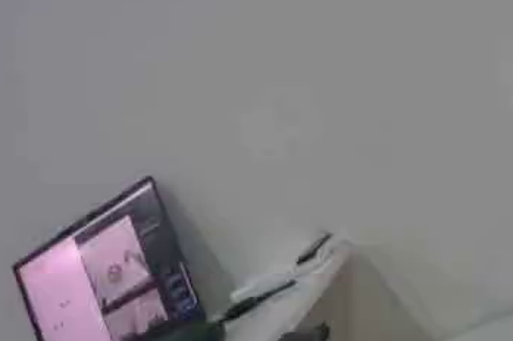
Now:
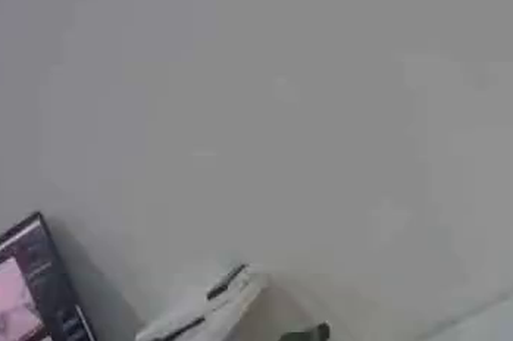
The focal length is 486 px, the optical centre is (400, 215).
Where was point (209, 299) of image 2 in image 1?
[299, 263]
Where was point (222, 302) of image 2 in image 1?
[311, 267]
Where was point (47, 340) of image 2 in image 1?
[154, 291]
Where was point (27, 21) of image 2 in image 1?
[148, 0]
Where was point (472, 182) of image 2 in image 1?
out of view
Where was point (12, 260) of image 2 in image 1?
[127, 219]
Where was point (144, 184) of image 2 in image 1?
[243, 154]
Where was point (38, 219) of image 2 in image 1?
[150, 183]
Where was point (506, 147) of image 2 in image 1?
out of view
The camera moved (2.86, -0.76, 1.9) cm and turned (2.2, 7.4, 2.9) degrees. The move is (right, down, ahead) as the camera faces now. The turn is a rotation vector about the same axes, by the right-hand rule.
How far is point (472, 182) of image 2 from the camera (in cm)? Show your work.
Same point in image 1: out of view, so can't triangulate
Estimated depth: about 65.6 cm
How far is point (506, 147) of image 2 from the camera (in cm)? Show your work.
Same point in image 1: out of view, so can't triangulate
Estimated depth: about 63.8 cm
